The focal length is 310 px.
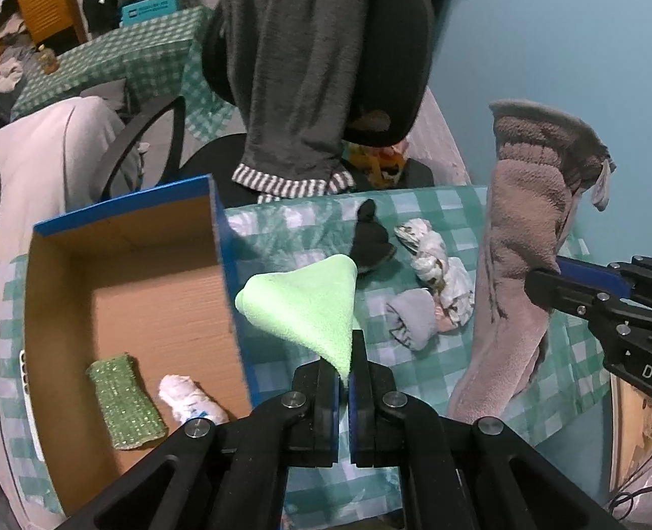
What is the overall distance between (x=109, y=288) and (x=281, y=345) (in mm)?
227

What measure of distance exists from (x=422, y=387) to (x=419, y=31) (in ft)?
1.71

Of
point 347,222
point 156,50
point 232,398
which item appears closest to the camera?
point 232,398

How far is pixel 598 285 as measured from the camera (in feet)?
0.36

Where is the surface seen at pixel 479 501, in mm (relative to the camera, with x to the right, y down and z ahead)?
(35, 56, 50)

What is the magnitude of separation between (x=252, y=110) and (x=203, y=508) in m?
0.66

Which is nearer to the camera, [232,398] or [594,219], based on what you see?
[232,398]

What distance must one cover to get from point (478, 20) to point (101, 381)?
105.5 cm

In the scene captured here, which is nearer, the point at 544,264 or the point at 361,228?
the point at 544,264

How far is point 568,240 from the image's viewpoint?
402 millimetres

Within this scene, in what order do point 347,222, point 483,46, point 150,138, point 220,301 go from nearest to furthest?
point 220,301 < point 347,222 < point 483,46 < point 150,138

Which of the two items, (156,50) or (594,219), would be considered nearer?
(594,219)

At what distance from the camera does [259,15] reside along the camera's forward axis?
41.4 cm

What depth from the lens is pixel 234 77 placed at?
0.52 meters

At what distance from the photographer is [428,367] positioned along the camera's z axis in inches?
12.81

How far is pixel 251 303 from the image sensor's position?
4.68 inches

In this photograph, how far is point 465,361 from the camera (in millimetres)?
331

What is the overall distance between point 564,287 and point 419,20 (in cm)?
47.7

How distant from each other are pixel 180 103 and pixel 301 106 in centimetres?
27.4

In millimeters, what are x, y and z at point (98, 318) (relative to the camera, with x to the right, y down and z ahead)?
(-280, 66, 299)

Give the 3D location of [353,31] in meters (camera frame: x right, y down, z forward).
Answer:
(0.043, -0.395, 0.414)

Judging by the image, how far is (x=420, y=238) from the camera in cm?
34.7

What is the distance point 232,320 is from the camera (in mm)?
214
